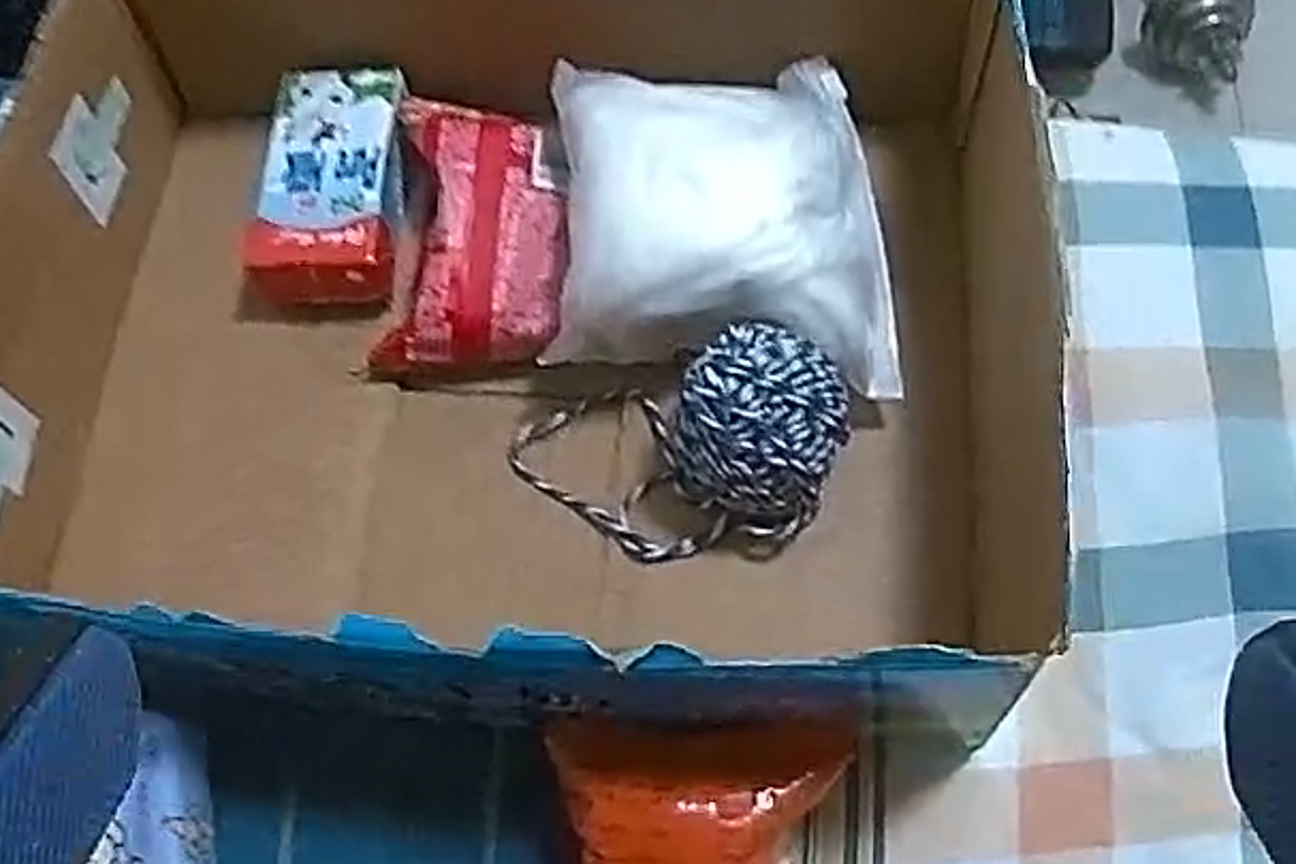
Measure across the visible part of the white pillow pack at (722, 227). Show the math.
True size: about 10.1 cm
Endpoints: (568, 223), (882, 232)
Size in the image = sqrt((882 - 568)^2 + (232 - 223)^2) = 314 px
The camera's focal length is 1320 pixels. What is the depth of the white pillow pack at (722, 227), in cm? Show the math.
Depth = focal length * true size / size in the image = 1320 * 10.1 / 314 = 42.5 cm
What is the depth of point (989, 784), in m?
0.36
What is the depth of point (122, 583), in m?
0.41
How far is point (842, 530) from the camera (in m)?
0.41
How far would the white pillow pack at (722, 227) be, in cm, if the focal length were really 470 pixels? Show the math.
Depth = focal length * true size / size in the image = 470 * 10.1 / 314 = 15.1 cm
